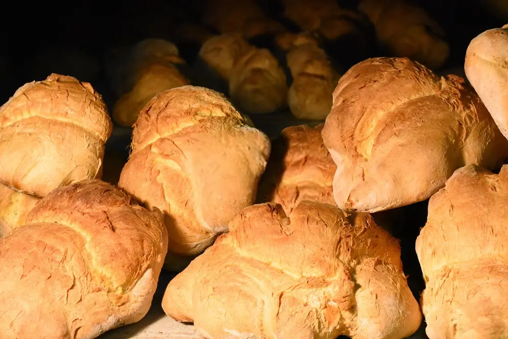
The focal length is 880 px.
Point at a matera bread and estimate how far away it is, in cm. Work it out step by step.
Location: (194, 165)
Endpoints: (187, 263), (191, 86)
Span in the image = sqrt((191 - 187)^2 + (263 - 86)^2) = 177 px
Real span ≈ 23.0 cm
Distance from the camera = focal length * real span / span in the image = 880 * 23.0 / 177 = 114.4 cm
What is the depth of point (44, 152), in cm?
115.6
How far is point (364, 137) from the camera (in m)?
1.103
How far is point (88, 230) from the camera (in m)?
1.065
